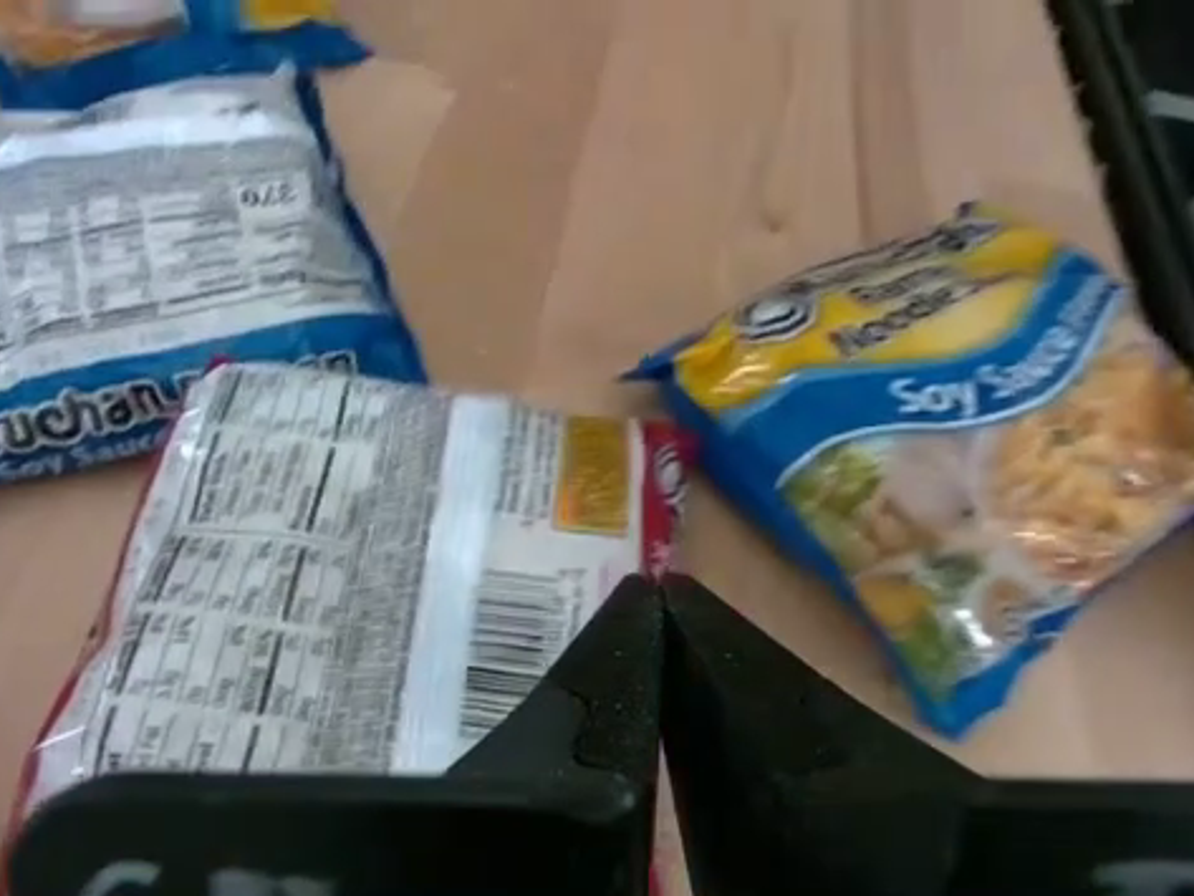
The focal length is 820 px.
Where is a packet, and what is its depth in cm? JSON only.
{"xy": [968, 440], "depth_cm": 18.4}
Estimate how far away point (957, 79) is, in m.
0.33
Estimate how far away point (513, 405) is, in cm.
18.7
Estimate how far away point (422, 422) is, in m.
0.18
